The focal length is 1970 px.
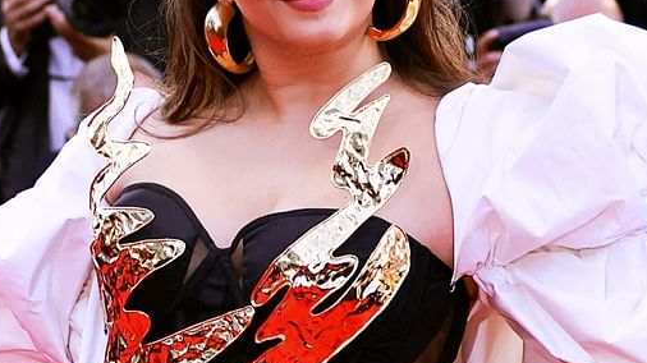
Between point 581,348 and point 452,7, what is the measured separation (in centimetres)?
65

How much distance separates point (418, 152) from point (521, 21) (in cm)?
253

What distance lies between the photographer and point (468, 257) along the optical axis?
2220 millimetres

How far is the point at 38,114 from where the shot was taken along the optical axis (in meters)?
4.80

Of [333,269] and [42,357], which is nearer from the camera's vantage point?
[333,269]

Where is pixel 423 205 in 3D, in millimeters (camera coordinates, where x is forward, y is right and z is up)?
(2283, 116, -27)

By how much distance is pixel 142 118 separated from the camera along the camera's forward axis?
2598 millimetres

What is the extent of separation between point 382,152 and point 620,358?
0.39m

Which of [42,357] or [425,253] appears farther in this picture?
[42,357]

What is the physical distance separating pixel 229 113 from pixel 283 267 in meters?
0.33

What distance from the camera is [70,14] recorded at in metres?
4.62

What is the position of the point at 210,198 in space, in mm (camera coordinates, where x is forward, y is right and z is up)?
(2379, -136, -21)

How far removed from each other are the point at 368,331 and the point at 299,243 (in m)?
0.13

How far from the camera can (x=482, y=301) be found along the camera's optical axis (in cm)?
230

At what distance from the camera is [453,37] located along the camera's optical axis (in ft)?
8.37

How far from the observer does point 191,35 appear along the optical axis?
257 centimetres

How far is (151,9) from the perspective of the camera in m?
4.85

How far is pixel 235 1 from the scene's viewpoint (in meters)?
2.45

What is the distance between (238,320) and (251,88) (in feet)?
1.26

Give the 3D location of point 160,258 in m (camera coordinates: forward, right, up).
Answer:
(2.33, -0.19, -0.09)
